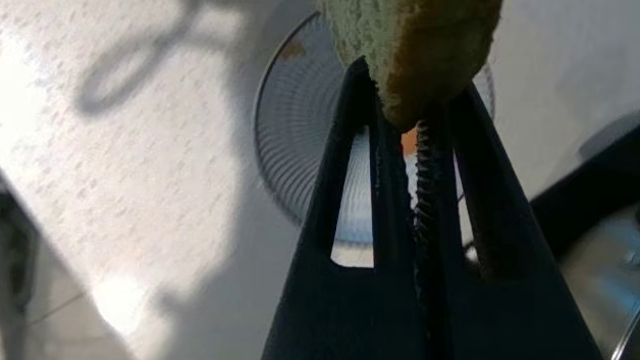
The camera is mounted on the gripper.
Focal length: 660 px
Estimate how far from the lens the surface at (636, 93) is. In cm, please. Answer in a sentence.
Seen from the camera, the surface at (636, 93) lies at a depth of 57.6 cm.
What's the camera depth reading for the surface at (70, 14), in cm? Answer in a sentence.
In camera coordinates, the surface at (70, 14) has a depth of 40.4 cm.
How much is the distance from the surface at (282, 171) to the surface at (623, 274), in cm? Answer in a sentence.
The straight-line distance between the surface at (282, 171) and the surface at (623, 274) is 26.6 cm.
Tell me the distance between the surface at (636, 93) and the surface at (95, 256). In cm, please. Answer in a sentence.
The actual distance between the surface at (636, 93) and the surface at (95, 256) is close to 46.5 cm.
Tell me the distance from the camera to the surface at (623, 274). In cm, please. Answer in a sentence.
Judging by eye, the surface at (623, 274) is 49.9 cm from the camera.
What's the distance from my viewpoint to the surface at (635, 44), in cm? Answer in a sentence.
The camera's distance to the surface at (635, 44) comes out to 56.1 cm.
